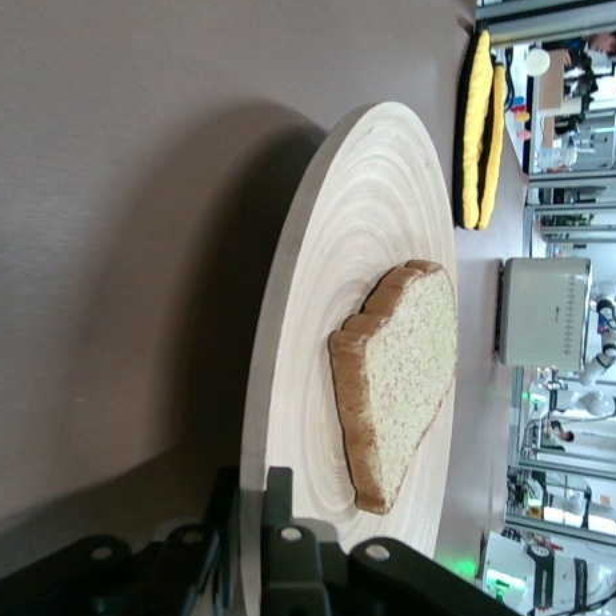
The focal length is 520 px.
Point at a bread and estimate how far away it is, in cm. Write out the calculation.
Position in the image: (392, 352)
Opposite edges: (389, 272), (399, 488)
Span in the image = √((399 - 389)² + (488 - 272)²) = 216 px
Actual span ≈ 12.6 cm
Depth = focal length · actual span / span in the image = 520 · 12.6 / 216 = 30.3 cm
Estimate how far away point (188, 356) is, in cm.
18.4
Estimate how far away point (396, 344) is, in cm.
28.1
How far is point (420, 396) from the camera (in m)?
0.322
